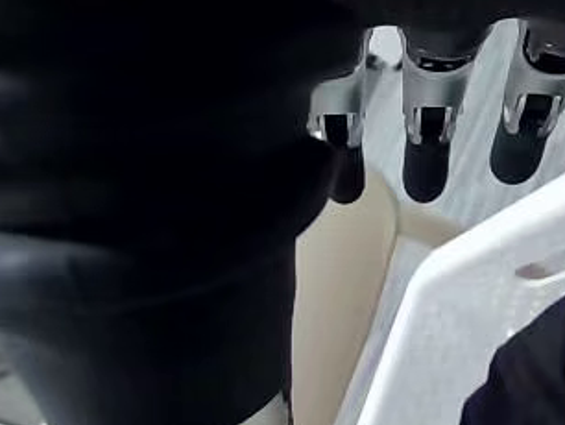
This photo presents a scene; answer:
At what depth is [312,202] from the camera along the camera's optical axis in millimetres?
69

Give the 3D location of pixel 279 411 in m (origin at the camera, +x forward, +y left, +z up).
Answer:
(0.076, 0.001, -0.028)

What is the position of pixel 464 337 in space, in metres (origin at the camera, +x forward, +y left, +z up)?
(0.358, -0.122, -0.082)

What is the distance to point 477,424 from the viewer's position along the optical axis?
0.296 metres

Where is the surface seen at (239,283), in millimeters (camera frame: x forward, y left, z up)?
(65, 5, -8)

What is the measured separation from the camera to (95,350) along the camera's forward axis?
0.063m

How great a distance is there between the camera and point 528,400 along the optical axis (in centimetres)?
25.7

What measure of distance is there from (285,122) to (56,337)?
1.32 inches

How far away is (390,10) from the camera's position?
7.2 centimetres

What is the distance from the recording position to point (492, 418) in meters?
0.282

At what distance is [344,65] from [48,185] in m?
0.032

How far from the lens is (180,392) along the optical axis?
6.6 cm

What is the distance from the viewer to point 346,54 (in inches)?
2.44

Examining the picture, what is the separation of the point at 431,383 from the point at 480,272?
86mm

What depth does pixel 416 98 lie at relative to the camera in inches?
6.25

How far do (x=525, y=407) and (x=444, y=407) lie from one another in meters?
0.097

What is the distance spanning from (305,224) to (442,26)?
37mm
